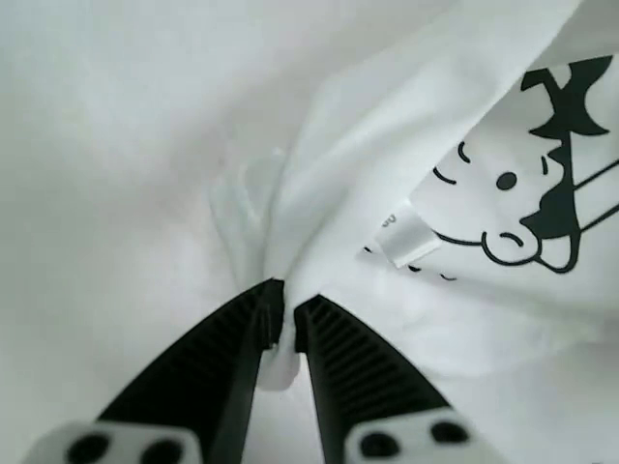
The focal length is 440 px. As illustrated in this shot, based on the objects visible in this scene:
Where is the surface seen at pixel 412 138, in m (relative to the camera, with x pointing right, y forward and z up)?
(0.036, 0.154, 0.033)

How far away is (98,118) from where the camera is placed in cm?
22.6

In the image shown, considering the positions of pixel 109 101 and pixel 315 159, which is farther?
pixel 109 101

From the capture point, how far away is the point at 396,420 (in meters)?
0.078

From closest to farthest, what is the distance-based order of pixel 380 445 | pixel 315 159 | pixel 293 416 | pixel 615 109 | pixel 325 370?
pixel 380 445, pixel 325 370, pixel 315 159, pixel 615 109, pixel 293 416

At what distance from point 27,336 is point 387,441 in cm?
27.1

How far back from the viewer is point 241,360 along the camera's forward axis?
9.9cm

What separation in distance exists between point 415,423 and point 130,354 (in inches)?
9.09

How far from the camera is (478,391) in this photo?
0.800 feet

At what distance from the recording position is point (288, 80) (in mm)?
211

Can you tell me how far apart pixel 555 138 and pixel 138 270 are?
0.743ft

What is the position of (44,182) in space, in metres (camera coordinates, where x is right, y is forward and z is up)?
(-0.144, 0.239, 0.027)

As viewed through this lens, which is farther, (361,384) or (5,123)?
(5,123)

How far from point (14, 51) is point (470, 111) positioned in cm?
22.2

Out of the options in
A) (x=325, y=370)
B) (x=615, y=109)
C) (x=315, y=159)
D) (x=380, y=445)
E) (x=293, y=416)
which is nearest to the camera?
(x=380, y=445)

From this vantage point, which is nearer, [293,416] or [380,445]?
[380,445]

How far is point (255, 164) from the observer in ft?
0.725

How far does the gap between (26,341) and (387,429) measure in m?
0.273

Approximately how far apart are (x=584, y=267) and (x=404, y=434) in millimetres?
189

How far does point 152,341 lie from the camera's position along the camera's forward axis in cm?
26.2

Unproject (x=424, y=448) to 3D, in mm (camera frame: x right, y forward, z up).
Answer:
(19, 72, -35)

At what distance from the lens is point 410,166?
15.4cm

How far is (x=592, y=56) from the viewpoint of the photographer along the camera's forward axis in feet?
0.636
